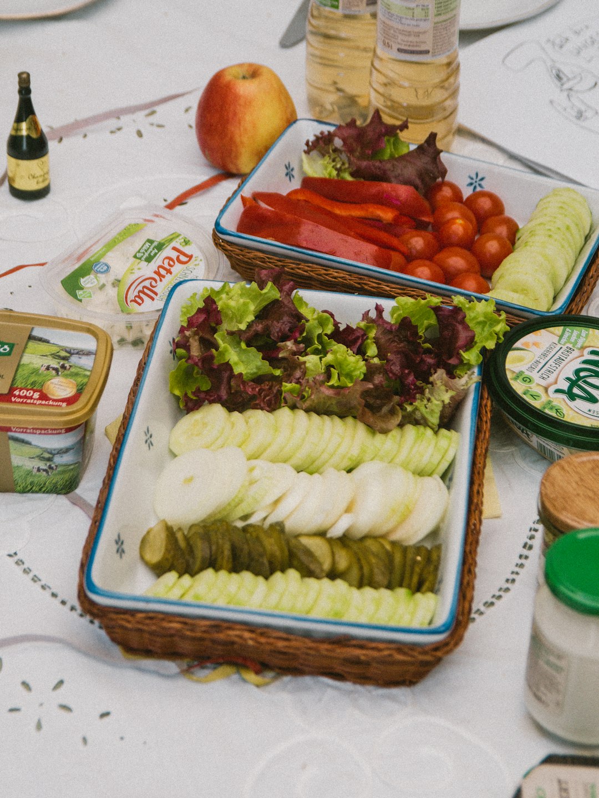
Work out how far the blue rimmed ceramic dish seen at <153, 453> is from the camera's viewpoint. 79.3 centimeters
please estimate depth for the red apple 102.2 centimeters
I need to know if the sliced red bell pepper seen at <312, 236> is closer than 200 centimeters to the camera. yes
Let me know the depth of pixel <13, 378>. 76.9 centimeters
How far is the small dark bottle seen at <27, 148> from where the picture was taken? 99.1 centimeters
Camera-wise, the wicker basket tray seen at <283, 643> or the petrella cheese container seen at <130, 270>, which is closer? the wicker basket tray
